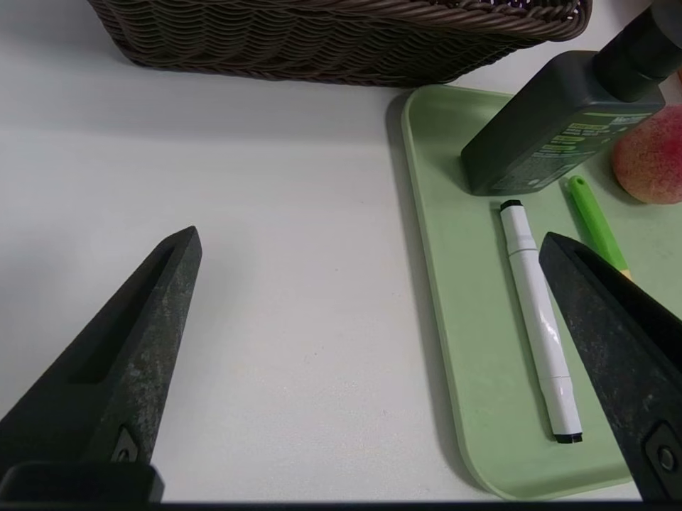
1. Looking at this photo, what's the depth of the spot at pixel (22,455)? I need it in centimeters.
6
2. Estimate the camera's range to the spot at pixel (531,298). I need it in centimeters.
29
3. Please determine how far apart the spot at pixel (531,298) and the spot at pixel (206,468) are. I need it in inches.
8
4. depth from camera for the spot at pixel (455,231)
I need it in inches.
12
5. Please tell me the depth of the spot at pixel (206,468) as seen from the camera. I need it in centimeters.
21
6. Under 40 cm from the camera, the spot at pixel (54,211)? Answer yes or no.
Yes.
